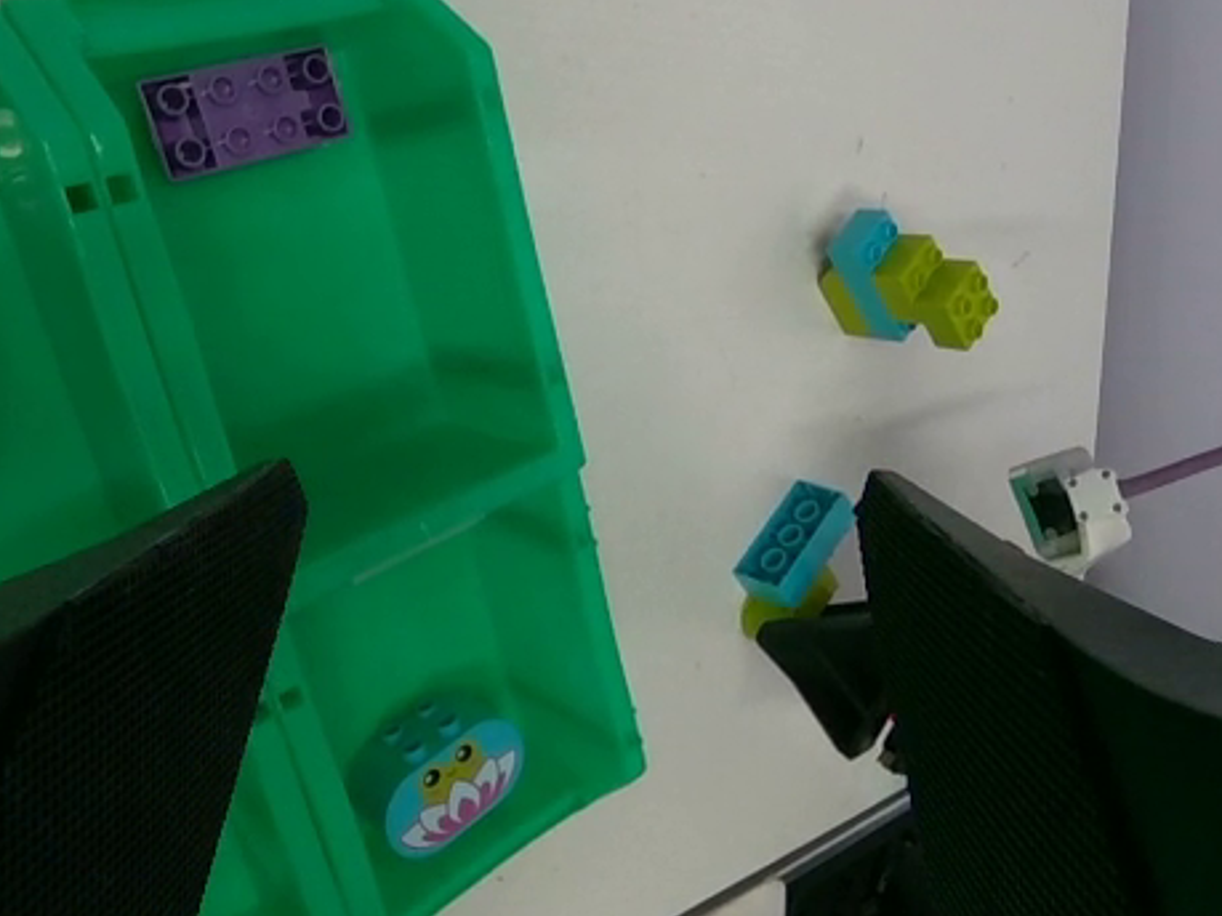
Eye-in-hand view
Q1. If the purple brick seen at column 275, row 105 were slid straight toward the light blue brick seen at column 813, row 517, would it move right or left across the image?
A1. Right

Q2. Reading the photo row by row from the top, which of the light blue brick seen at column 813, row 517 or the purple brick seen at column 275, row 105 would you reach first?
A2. The purple brick

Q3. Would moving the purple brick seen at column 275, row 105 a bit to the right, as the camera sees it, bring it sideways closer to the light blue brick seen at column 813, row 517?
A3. Yes

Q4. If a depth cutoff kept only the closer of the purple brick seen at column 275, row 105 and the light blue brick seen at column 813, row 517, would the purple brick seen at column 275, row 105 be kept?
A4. Yes

